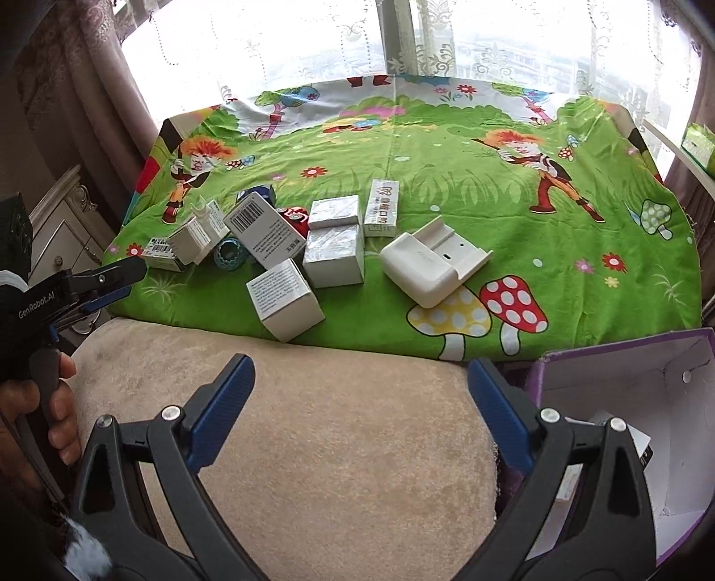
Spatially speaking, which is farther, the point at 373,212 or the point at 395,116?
the point at 395,116

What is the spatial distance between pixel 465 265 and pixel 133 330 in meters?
0.330

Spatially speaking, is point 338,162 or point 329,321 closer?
point 329,321

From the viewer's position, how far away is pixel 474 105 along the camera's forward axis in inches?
18.46

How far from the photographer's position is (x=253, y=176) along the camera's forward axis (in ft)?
1.287

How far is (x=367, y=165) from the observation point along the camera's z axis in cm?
36.0

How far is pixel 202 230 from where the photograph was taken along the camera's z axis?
253mm

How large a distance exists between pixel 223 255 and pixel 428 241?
0.663ft

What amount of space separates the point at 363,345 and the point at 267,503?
13.0 cm

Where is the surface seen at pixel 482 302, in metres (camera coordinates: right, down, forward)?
(0.096, 0.020, 0.204)

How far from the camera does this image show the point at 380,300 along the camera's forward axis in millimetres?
220

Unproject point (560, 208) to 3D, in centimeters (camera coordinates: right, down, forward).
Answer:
(23.6, -8.2, 25.8)

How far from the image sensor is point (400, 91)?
52.0 centimetres

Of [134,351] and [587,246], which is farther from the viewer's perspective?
[587,246]

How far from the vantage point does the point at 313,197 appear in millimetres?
327

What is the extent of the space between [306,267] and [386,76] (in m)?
0.577

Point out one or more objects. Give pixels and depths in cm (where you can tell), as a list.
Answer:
- white plastic holder [429,264]: 20.4 cm
- small white box [286,300]: 18.3 cm
- purple cardboard box [626,353]
- green cartoon blanket [447,148]: 37.2 cm
- beige cushion [340,447]: 11.3 cm

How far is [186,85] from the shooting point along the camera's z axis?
0.519 meters
